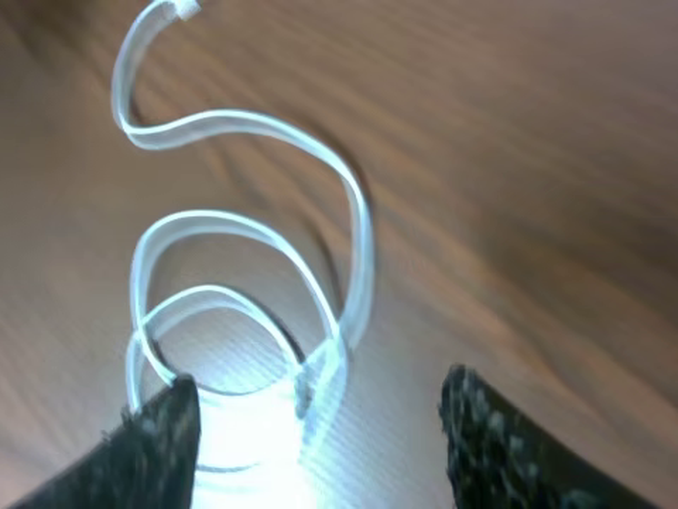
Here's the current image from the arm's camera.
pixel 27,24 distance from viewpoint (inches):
11
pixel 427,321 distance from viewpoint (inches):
8
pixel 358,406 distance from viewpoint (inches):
8
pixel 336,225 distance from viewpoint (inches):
9
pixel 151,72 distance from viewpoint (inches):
10
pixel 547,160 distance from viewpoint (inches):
8
